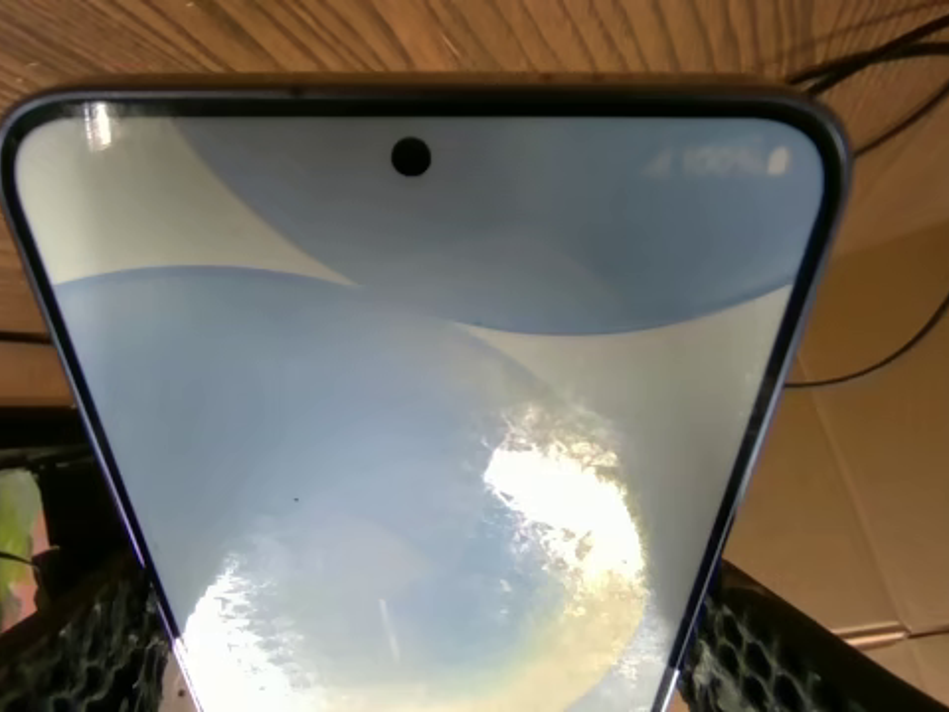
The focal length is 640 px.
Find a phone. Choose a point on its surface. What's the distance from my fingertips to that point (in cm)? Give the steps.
Where the fingertips would meet: at (432, 584), depth ≈ 9.5 cm
Phone: at (426, 297), depth ≈ 6.7 cm
Forward = object depth - fingertip depth = 6.7 - 9.5 = -2.8 cm
Right of the fingertips ≈ 0.0 cm
Down from the fingertips ≈ -4.0 cm
Total distance = √(forward² + right² + down²) = √((-2.8)² + 0.0² + (-4.0)²) = 4.9 cm
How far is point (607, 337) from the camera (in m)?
0.070
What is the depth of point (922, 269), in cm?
75.5
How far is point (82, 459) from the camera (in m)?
0.448
